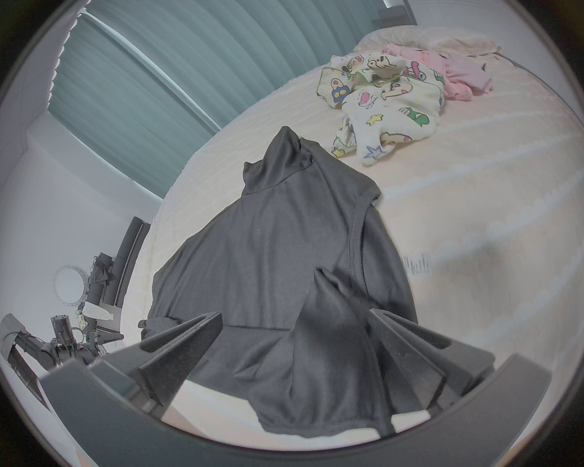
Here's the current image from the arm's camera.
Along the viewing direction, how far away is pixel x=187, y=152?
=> 59.6 inches
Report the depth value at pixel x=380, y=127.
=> 5.7 inches
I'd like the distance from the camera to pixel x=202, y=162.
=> 29.0 inches
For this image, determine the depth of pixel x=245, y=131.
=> 22.5 inches
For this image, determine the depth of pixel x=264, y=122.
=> 19.4 inches
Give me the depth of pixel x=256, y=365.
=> 5.3 inches
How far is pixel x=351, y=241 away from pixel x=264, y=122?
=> 21.9 inches
